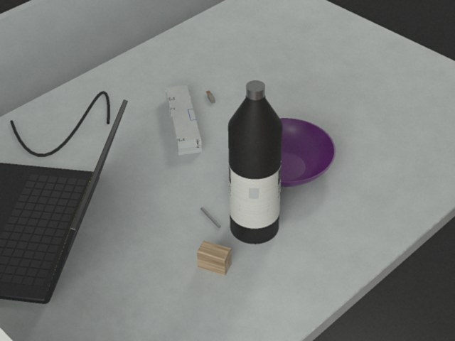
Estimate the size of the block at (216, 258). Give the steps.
Actual size ≈ 6.3 cm
Edges: (197, 252), (231, 263)
Size in the image = √((231 − 197)² + (263 − 252)²) = 36 px
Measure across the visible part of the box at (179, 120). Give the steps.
Actual size ≈ 4.7 cm
Edges: (171, 122), (194, 117)
Size in the image = √((194 − 171)² + (122 − 117)²) = 24 px
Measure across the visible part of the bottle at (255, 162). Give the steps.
Actual size ≈ 8.5 cm
Edges: (229, 162), (281, 162)
Size in the image = 281 − 229 = 52 px
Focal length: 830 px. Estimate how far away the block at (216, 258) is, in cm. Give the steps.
Distance from the camera = focal length × actual size ÷ size in the image = 830 × 6.3 ÷ 36 = 145.2 cm
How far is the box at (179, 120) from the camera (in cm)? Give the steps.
Distance from the camera = focal length × actual size ÷ size in the image = 830 × 4.7 ÷ 24 = 162.5 cm
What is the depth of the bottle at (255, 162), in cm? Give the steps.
Distance from the camera = focal length × actual size ÷ size in the image = 830 × 8.5 ÷ 52 = 135.7 cm
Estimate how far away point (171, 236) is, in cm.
147.3
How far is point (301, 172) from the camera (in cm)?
158.5
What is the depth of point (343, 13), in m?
2.018
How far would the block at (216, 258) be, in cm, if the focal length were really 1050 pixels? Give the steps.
Distance from the camera = focal length × actual size ÷ size in the image = 1050 × 6.3 ÷ 36 = 183.8 cm
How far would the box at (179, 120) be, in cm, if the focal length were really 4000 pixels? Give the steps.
Distance from the camera = focal length × actual size ÷ size in the image = 4000 × 4.7 ÷ 24 = 783.3 cm
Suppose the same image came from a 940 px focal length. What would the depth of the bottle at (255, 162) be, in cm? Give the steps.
Distance from the camera = focal length × actual size ÷ size in the image = 940 × 8.5 ÷ 52 = 153.7 cm
